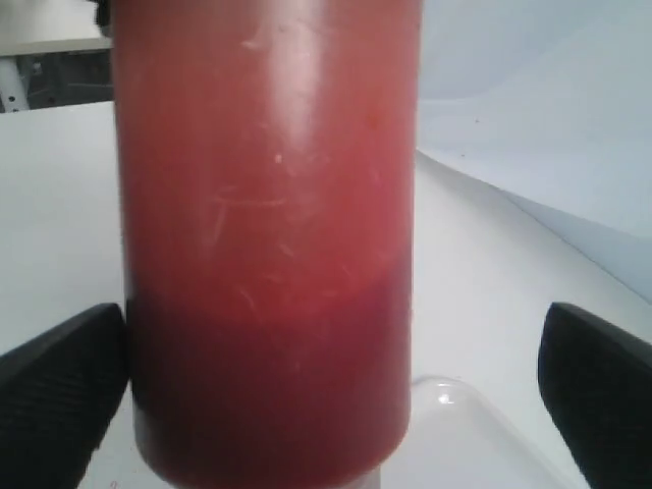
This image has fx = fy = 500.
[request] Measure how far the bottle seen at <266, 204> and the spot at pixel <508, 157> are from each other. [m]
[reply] Roughly 0.476 m.
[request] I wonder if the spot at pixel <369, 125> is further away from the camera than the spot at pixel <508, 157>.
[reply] Nope.
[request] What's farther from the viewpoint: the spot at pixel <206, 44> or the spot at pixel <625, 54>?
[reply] The spot at pixel <625, 54>.
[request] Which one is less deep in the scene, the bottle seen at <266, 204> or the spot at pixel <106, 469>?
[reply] The bottle seen at <266, 204>.
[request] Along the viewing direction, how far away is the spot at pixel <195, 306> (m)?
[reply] Roughly 0.092 m.
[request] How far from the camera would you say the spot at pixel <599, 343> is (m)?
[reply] Roughly 0.097 m.
